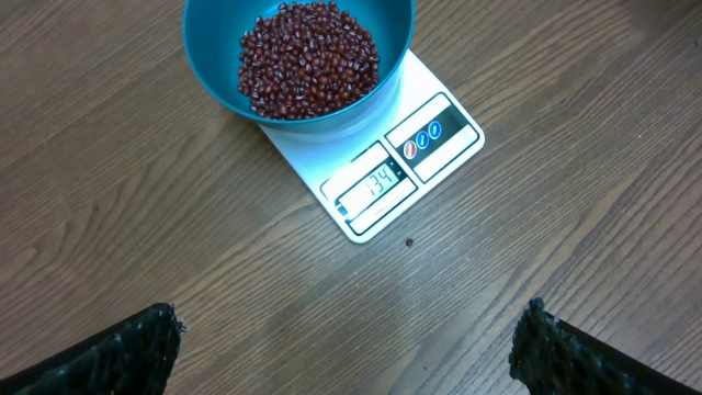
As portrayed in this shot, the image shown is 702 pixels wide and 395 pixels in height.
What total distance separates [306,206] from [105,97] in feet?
0.794

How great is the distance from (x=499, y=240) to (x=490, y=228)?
1.3 cm

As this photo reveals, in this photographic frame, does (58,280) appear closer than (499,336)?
No

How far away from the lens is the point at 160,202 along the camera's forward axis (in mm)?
335

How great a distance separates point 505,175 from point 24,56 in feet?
1.674

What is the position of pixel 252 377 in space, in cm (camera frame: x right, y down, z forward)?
(-8.4, 15.1, 29.9)

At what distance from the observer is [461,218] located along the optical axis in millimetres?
316

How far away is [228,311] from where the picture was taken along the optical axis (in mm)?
311

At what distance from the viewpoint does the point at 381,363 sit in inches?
11.62

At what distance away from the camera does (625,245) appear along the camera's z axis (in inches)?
11.92

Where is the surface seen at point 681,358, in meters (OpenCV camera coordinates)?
(0.263, 0.127, 0.283)

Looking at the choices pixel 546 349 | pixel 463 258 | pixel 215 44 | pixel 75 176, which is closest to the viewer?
pixel 546 349

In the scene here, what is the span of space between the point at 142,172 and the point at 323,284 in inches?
8.13

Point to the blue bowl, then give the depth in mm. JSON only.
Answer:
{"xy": [298, 55], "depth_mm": 297}

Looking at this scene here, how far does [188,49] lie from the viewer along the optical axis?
247 mm

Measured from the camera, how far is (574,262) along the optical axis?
30.2cm

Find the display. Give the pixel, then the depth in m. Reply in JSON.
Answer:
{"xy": [376, 180], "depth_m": 0.309}

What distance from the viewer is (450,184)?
0.322m

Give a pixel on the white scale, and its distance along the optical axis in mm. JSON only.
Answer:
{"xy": [422, 143], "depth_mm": 313}
